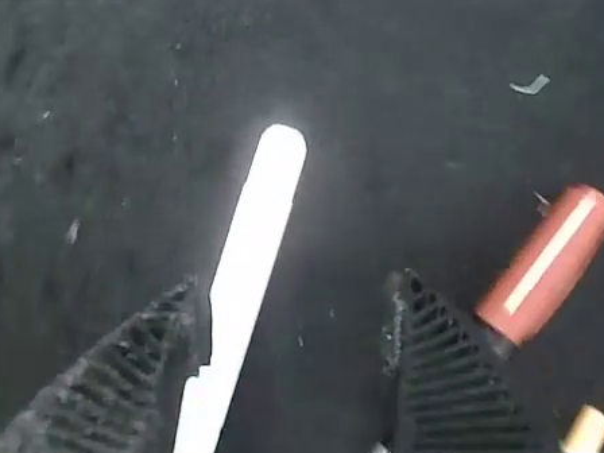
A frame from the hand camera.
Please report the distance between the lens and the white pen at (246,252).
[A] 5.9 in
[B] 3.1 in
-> A
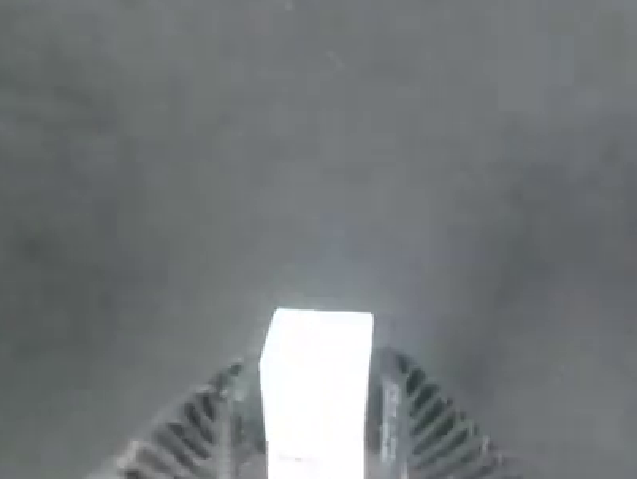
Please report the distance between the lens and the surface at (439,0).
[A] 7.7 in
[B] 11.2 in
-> A
